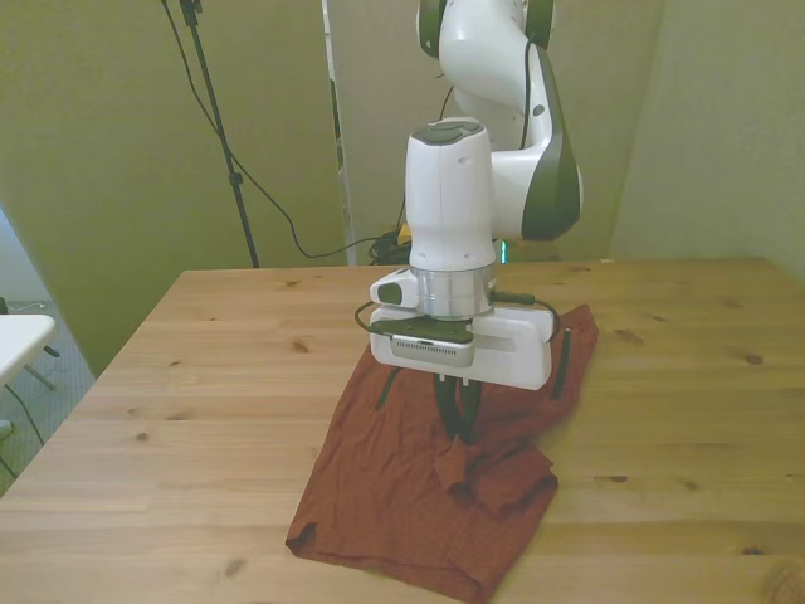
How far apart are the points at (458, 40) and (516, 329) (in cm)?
37.1
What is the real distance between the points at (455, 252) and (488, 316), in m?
0.075
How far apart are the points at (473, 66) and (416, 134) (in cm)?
21.0
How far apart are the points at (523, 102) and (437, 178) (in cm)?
21.8
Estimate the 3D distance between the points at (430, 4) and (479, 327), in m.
0.532
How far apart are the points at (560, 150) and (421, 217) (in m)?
0.174
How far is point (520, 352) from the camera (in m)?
0.485
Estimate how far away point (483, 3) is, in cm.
61.0
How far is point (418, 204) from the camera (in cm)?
46.0
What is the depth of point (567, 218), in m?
0.516
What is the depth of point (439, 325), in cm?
50.3
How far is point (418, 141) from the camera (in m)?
0.454
